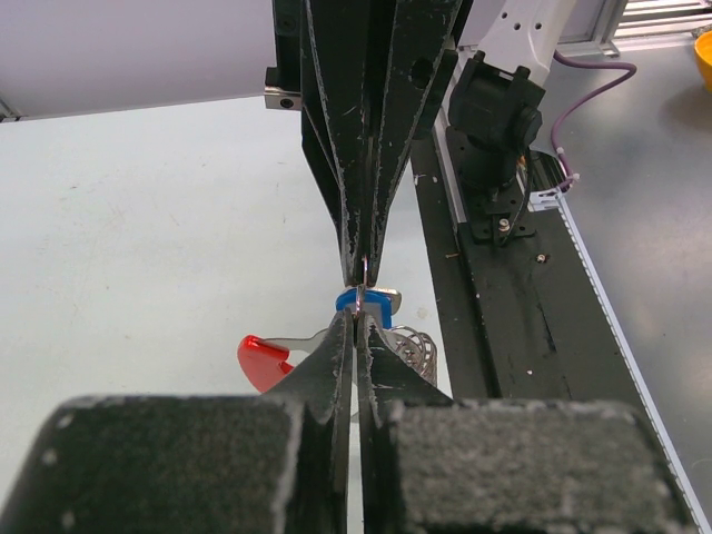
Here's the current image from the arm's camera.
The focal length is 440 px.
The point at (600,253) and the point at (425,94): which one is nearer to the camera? The point at (425,94)
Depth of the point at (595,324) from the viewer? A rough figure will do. 16in
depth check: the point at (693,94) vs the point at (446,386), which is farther The point at (693,94)
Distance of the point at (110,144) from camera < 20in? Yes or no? No
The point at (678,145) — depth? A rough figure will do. 21in
